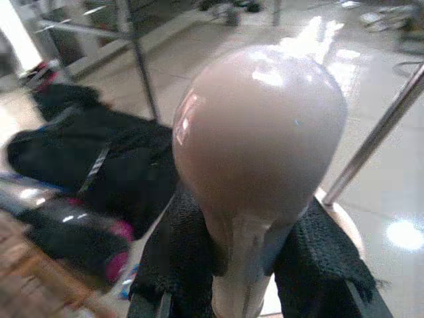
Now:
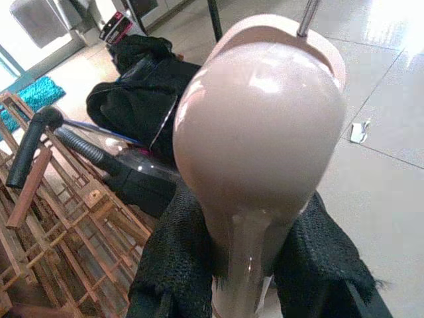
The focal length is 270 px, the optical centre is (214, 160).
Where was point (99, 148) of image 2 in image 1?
[16, 202]
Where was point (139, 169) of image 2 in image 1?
[66, 219]
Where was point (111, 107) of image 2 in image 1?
[34, 156]
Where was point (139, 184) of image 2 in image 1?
[67, 235]
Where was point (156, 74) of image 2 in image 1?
[84, 122]
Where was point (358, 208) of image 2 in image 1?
hidden
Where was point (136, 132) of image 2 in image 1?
[63, 180]
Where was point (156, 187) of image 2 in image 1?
[86, 237]
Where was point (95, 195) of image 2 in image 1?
[16, 251]
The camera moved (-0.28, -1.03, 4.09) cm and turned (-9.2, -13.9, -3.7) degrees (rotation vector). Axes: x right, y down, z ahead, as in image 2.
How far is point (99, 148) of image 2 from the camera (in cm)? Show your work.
Same point in image 1: (16, 202)
Lens distortion: small
Without the rotation = (16, 202) rotated by (9.2, 13.9, 3.7) degrees = (103, 146)
Shift in x = 103 - 99 = 4 px, too small to triangulate
Depth ≈ 63.2 cm
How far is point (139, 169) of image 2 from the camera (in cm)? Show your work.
Same point in image 1: (66, 219)
Lens distortion: small
Without the rotation = (66, 219) rotated by (9.2, 13.9, 3.7) degrees = (143, 165)
Shift in x = 143 - 139 = 4 px, too small to triangulate
Depth ≈ 67.2 cm
